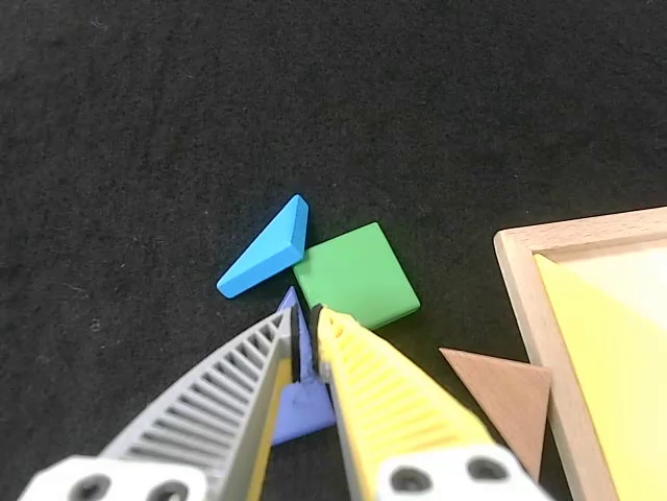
distance the spot at pixel (612, 304) and the blue triangle located at (265, 251)
Answer in a sentence.
Answer: I get 125 millimeters.
Report the point-to-point distance between the green square located at (357, 277) and the spot at pixel (495, 95). Answer in a sentence.
Answer: It comes to 110 millimeters.
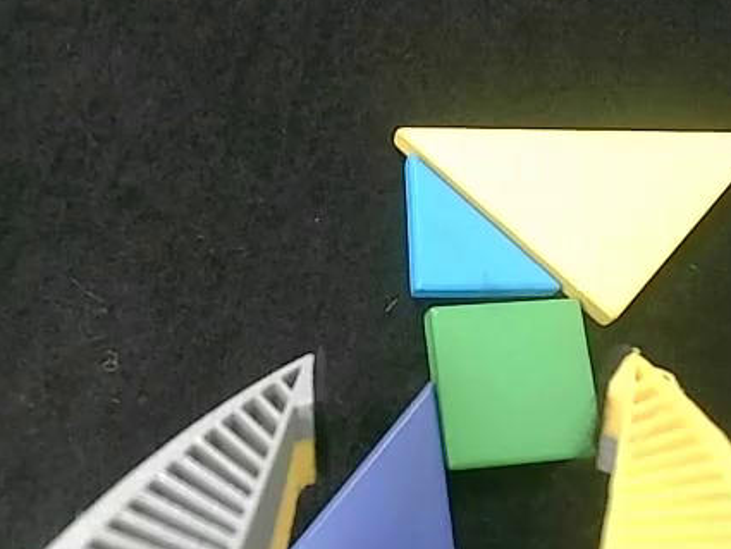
distance the violet-blue triangle located at (370, 544) and the light blue triangle located at (461, 243)
Answer in a sentence.
Answer: I get 69 millimeters.
Report the point-to-point distance between the spot at pixel (429, 150) and the green square located at (508, 382). Answer in a sentence.
Answer: It comes to 59 millimeters.
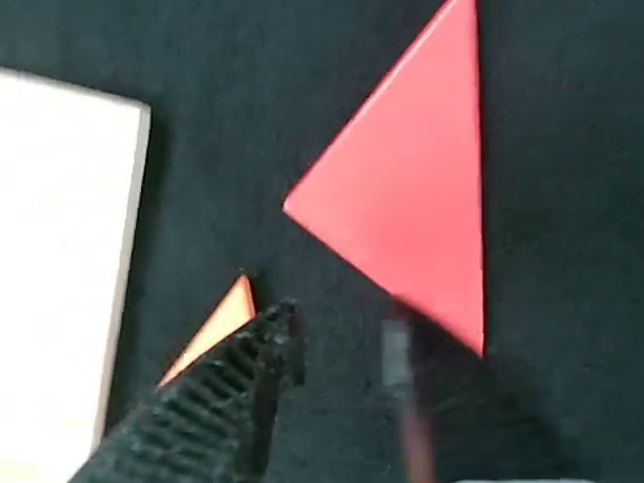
distance the spot at pixel (614, 428) and the red triangle located at (417, 197)
Answer in a sentence.
Answer: I get 92 millimeters.
Report the point-to-point distance between the spot at pixel (627, 90) and the spot at pixel (261, 257). Answer in a sentence.
Answer: It comes to 102 millimeters.
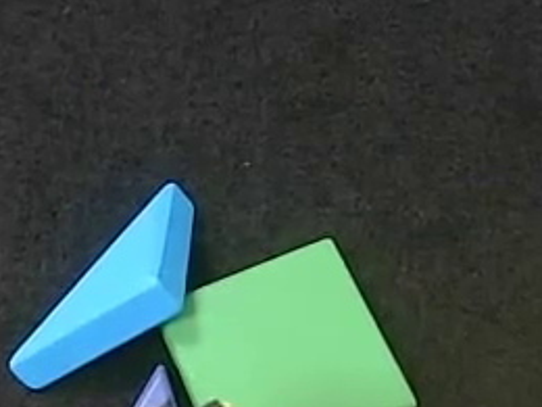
distance the spot at pixel (219, 115) and the spot at pixel (424, 385)
Answer in a sentence.
Answer: I get 70 millimeters.
Report the point-to-point distance between the spot at pixel (169, 1) and the spot at pixel (92, 353). Answer in a sentence.
Answer: It comes to 87 millimeters.
